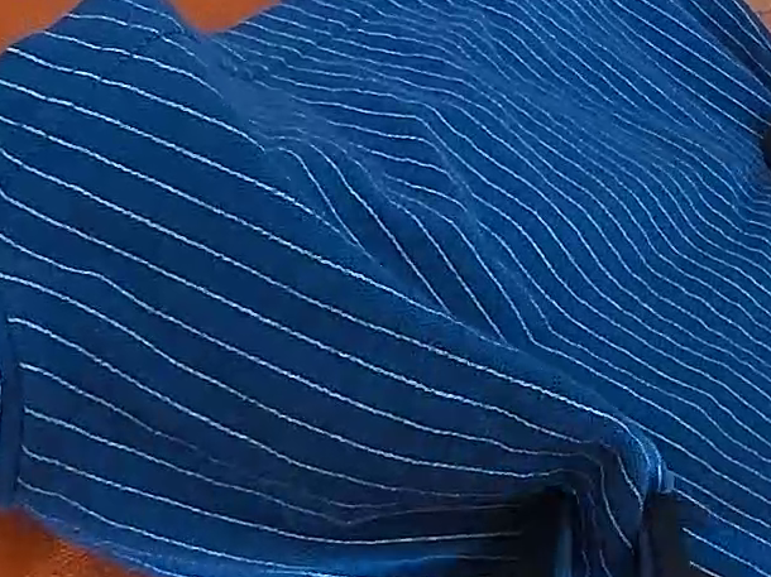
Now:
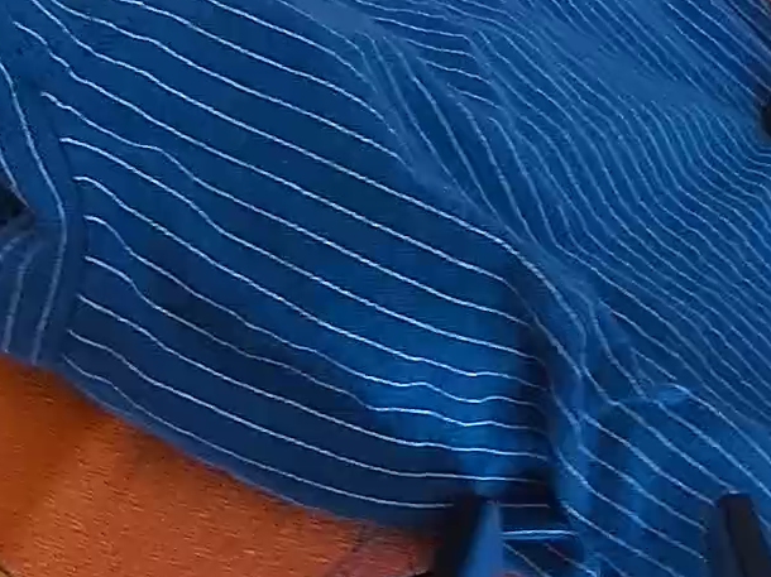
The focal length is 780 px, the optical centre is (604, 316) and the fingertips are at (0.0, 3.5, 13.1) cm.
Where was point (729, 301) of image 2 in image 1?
[737, 366]
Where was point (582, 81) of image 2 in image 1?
[551, 147]
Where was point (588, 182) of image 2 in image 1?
[566, 263]
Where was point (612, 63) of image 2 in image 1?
[586, 119]
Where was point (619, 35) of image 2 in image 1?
[594, 86]
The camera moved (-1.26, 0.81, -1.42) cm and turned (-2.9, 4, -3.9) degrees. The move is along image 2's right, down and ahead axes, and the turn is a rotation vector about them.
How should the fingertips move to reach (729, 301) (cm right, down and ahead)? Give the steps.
Match in image 1: (737, 366)
Lens distortion: small
Corrected for the turn = (737, 366) rotated by (2.9, -4, 3.9) degrees = (679, 333)
Disparity in x = 679 − 729 = -50 px
Pixels from centre = 679 − 604 = 75 px
Depth = (focal length × move right − pixels from centre × move ahead) ÷ disparity = (780 × (-1.26) − 75 × (-1.42)) ÷ (-50) = (-982.8 − (-106.5)) ÷ (-50) = -876.3 ÷ (-50) = 17.5 cm
Right of the camera = (x − centre x) × depth ÷ focal length = (729 − 604) × 17.5 ÷ 780 = 2.8 cm
Down from the camera = (y − centre y) × depth ÷ focal length = (301 − 316) × 17.5 ÷ 780 = -0.3 cm
From the fingertips = (right, down, depth) − fingertips = (2.8, -0.3, 17.5) − (0.0, 3.5, 13.1) = (2.8, -3.8, 4.4) cm
Would the fingertips close on that exact spot? no
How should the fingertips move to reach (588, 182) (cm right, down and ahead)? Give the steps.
Match in image 1: (566, 263)
Lens distortion: small
Corrected for the turn = (566, 263) rotated by (2.9, -4, 3.9) degrees = (516, 218)
Disparity in x = 516 − 588 = -72 px
Pixels from centre = 516 − 604 = -88 px
Depth = (focal length × move right − pixels from centre × move ahead) ÷ disparity = (780 × (-1.26) − (-88) × (-1.42)) ÷ (-72) = (-982.8 − 124.96) ÷ (-72) = -1107.76 ÷ (-72) = 15.4 cm
Right of the camera = (x − centre x) × depth ÷ focal length = (588 − 604) × 15.4 ÷ 780 = -0.3 cm
Down from the camera = (y − centre y) × depth ÷ focal length = (182 − 316) × 15.4 ÷ 780 = -2.6 cm
From the fingertips = (right, down, depth) − fingertips = (-0.3, -2.6, 15.4) − (0.0, 3.5, 13.1) = (-0.3, -6.1, 2.3) cm
Would the fingertips close on that exact spot? no
